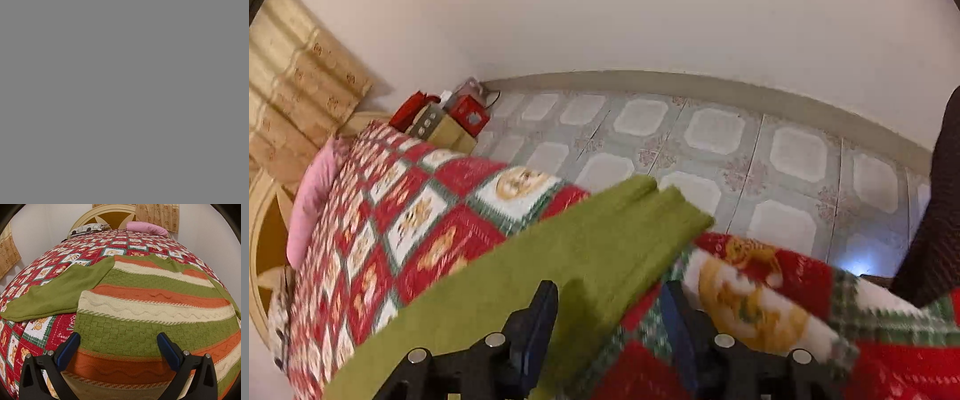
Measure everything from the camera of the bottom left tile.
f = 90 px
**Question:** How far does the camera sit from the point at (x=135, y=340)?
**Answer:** It's 9.1 cm away.

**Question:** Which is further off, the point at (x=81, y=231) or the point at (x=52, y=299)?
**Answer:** The point at (x=81, y=231) sits farther back.

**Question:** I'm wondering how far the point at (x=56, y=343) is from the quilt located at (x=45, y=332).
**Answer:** Around 3.4 cm, point to point.

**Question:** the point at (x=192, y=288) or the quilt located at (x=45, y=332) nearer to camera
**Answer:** That's the quilt located at (x=45, y=332).

